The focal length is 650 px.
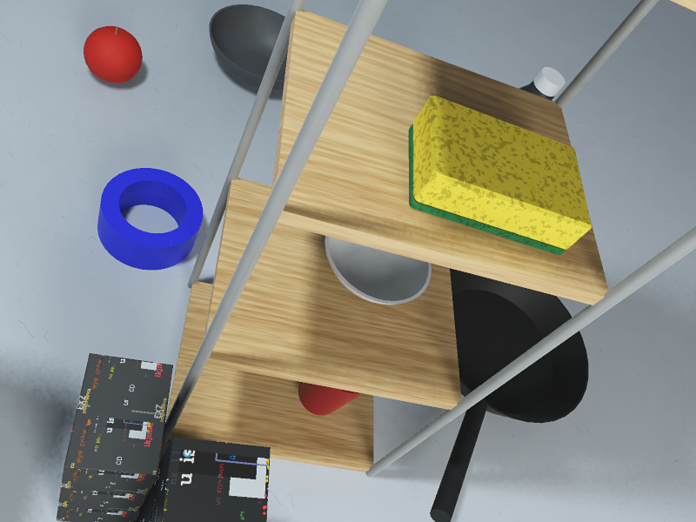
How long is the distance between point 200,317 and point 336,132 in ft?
1.27

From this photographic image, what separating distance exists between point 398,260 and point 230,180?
176 millimetres

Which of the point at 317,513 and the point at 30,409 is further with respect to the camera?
the point at 317,513

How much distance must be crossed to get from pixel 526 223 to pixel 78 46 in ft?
2.46

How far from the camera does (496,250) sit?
0.40 metres

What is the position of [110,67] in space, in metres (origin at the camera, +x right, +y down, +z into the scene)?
(-0.310, -0.252, 0.842)

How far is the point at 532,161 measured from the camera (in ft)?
1.36

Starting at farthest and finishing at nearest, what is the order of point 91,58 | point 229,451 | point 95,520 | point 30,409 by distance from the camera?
point 91,58
point 30,409
point 95,520
point 229,451

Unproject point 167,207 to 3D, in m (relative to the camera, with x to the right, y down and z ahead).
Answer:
(-0.223, -0.066, 0.799)

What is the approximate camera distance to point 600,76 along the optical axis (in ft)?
4.75

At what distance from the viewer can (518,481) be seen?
30.94 inches

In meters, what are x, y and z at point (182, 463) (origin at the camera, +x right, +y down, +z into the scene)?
(-0.116, 0.142, 0.453)

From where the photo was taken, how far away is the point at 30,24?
0.89m

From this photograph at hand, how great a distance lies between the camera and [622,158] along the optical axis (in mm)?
1290

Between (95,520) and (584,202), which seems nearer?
(584,202)

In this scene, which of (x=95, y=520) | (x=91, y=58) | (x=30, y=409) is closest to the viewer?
(x=95, y=520)

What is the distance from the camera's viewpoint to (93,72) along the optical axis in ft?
2.81

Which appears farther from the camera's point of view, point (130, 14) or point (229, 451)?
point (130, 14)

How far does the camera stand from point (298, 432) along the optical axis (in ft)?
2.30

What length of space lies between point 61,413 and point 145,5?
65.8cm

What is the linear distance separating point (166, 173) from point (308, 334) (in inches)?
13.38

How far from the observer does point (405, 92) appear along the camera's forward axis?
1.506 feet

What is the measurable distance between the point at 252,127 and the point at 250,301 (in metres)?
0.15
